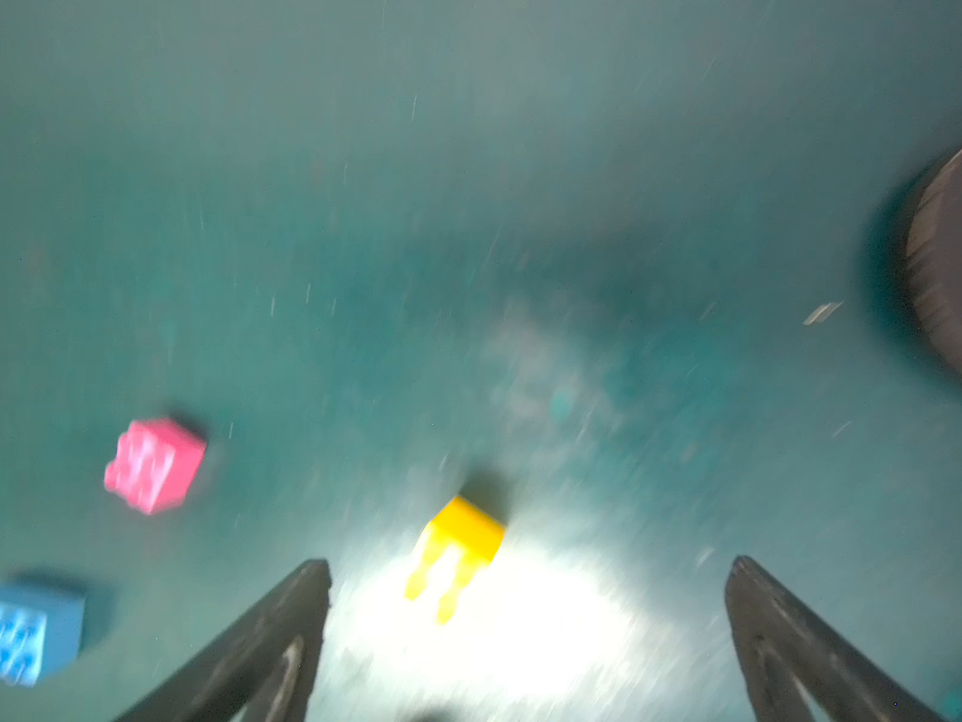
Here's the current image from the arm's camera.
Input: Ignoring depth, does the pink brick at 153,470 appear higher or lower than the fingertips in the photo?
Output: higher
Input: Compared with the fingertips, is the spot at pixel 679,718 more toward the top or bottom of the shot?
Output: bottom
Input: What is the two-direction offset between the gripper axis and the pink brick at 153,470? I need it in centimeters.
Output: left: 20.1, down: 6.4
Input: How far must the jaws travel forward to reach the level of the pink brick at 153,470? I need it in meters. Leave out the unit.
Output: 0.108
